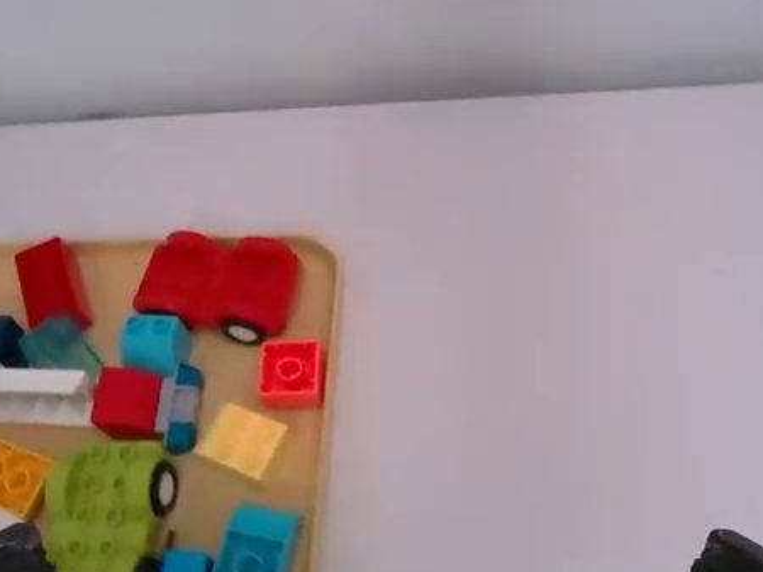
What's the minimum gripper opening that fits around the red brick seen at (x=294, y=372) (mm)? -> About 37 millimetres
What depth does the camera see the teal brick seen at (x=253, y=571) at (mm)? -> About 310 millimetres
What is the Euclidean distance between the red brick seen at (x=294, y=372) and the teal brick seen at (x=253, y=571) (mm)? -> About 106 millimetres
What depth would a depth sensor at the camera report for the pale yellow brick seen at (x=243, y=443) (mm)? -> About 343 millimetres
